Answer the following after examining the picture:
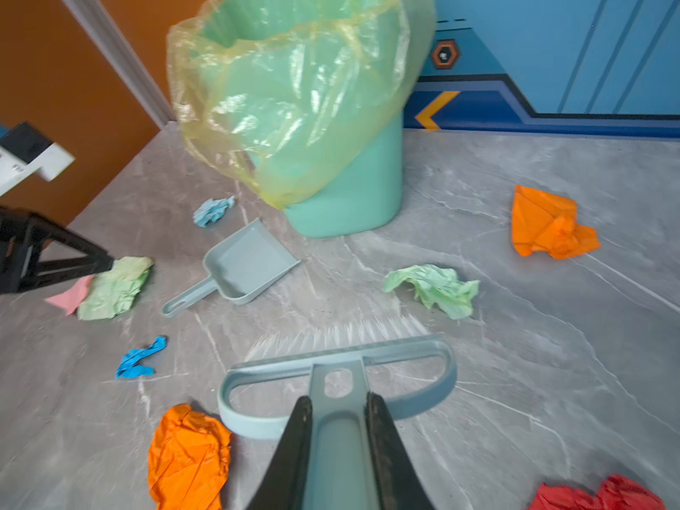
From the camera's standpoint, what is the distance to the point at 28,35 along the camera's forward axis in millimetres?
550

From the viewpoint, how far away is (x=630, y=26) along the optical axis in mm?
361

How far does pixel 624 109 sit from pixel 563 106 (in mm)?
78

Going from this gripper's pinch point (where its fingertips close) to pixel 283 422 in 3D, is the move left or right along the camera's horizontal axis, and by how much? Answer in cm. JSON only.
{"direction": "left", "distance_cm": 1.9}

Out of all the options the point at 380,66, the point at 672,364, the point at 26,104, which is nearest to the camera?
the point at 380,66

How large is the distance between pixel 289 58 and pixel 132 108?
0.764 m

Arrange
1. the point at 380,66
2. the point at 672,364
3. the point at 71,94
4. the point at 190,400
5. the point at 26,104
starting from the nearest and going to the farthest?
the point at 380,66, the point at 672,364, the point at 190,400, the point at 26,104, the point at 71,94

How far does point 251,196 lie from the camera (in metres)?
0.546

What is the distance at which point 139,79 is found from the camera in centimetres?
72.4

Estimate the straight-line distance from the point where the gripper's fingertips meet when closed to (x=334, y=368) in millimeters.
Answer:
31

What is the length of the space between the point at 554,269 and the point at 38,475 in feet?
2.206

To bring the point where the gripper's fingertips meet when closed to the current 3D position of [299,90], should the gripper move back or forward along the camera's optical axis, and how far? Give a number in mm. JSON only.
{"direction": "forward", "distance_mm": 125}

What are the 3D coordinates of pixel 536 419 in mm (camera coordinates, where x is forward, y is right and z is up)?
(280, 189, -147)

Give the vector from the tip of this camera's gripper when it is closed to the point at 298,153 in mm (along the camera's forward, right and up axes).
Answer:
(150, -34, 130)

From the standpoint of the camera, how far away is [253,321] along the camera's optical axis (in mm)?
402

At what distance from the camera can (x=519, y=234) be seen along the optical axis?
14.61 inches

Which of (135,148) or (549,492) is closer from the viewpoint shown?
(549,492)

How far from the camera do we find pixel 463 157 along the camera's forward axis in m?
0.480

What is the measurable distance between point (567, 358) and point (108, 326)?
2.035ft

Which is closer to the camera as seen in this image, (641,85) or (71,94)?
(641,85)

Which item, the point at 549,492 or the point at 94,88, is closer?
the point at 549,492

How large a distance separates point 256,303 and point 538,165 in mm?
471

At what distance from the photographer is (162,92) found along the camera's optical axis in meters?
0.759

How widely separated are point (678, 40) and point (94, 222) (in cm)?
100.6

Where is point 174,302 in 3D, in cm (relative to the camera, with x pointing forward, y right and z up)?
(40.9, -23.5, -6.3)

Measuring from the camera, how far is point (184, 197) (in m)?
0.588

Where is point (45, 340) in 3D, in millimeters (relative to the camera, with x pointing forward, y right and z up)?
(467, -477, -129)
